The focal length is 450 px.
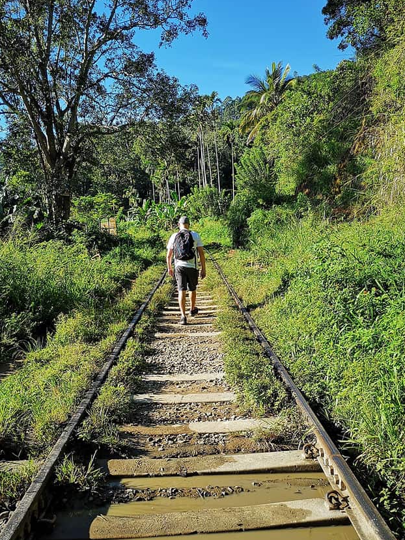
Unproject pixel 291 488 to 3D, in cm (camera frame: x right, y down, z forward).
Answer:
(62, 151, 306)

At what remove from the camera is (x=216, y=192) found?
3655 cm

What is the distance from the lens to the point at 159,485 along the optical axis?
3.14m

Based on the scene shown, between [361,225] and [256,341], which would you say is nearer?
[256,341]

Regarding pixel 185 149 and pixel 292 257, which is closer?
pixel 292 257

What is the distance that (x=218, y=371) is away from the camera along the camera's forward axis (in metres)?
5.51

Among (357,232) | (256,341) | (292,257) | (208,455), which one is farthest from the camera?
(292,257)

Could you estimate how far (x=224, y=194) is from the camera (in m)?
38.2

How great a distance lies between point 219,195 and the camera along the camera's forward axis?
36039 millimetres

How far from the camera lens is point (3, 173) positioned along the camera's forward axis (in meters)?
19.7

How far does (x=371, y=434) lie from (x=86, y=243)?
14781mm

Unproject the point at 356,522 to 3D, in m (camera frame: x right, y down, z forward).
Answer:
(0.90, 1.48, 2.60)

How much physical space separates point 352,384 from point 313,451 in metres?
0.65

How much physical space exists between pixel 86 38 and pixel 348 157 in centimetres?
1034

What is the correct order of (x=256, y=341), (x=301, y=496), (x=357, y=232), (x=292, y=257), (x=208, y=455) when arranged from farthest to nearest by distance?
(x=292, y=257) > (x=357, y=232) > (x=256, y=341) > (x=208, y=455) > (x=301, y=496)

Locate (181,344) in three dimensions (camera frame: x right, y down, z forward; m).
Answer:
(-0.31, 1.14, 6.85)

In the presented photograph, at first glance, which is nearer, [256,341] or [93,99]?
[256,341]

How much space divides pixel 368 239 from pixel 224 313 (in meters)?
2.76

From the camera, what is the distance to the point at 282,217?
16.7m

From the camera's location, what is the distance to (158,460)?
3.39m

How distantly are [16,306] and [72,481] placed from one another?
5.11m

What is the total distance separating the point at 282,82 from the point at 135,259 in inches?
1326

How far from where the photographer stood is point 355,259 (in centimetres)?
562
